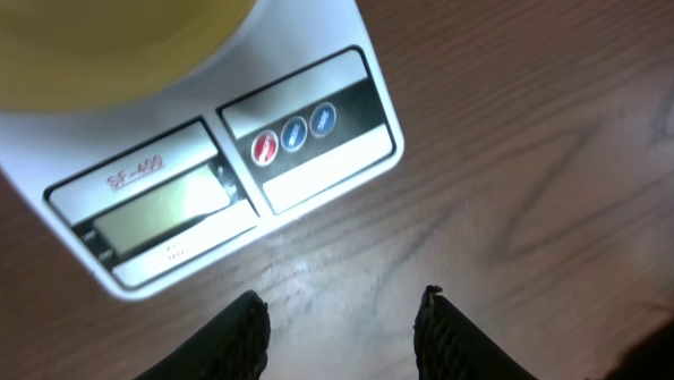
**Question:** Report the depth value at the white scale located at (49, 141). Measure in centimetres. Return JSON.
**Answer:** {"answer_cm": 13.9}

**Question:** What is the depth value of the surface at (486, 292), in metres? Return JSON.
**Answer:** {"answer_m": 0.235}

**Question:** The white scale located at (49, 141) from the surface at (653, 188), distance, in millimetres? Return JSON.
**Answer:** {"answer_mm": 351}

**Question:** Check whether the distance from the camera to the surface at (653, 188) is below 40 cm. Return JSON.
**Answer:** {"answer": true}

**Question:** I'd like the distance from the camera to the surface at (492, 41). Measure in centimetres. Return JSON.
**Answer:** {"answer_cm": 19.8}

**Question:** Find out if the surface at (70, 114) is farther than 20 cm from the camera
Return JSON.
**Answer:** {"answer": false}

